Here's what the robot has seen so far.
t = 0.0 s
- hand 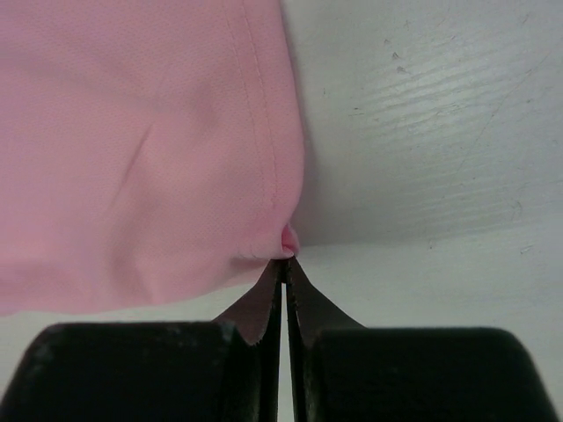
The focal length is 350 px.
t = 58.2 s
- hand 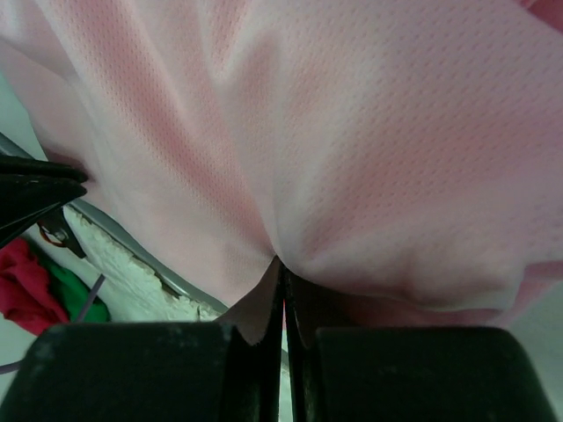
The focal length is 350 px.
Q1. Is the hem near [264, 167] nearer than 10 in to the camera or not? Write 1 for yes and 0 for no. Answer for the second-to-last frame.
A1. 1

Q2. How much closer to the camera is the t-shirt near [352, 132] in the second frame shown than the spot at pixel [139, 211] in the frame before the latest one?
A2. 3.2 in

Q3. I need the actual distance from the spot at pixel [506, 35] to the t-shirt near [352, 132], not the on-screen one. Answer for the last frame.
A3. ~1.3 in

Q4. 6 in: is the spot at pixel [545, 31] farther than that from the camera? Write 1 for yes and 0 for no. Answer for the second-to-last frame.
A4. 0

